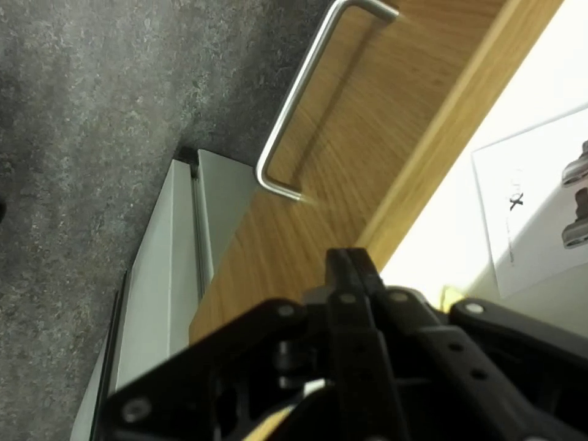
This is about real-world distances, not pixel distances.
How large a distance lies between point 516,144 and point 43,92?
3.035ft

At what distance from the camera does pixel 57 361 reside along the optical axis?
1.231 metres

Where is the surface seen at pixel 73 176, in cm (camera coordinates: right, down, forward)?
(-50.7, -10.1, 100.0)

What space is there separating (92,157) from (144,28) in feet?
1.001

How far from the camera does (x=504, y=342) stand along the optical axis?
11.4 centimetres

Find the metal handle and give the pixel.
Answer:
(290,103)

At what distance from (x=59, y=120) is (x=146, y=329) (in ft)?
1.914

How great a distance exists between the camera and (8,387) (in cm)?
124.2

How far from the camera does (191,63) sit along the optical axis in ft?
3.063

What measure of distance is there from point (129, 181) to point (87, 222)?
152 mm

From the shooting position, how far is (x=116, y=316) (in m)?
0.905

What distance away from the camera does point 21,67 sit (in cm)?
87.7

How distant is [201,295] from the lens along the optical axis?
0.563m

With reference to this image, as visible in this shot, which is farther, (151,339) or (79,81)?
(79,81)

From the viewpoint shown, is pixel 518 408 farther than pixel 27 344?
No

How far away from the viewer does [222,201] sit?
0.821 meters

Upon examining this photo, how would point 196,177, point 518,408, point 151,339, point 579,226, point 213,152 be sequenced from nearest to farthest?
point 518,408 → point 579,226 → point 151,339 → point 196,177 → point 213,152

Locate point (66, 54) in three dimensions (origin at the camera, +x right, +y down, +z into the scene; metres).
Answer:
(-0.461, -0.336, 0.881)
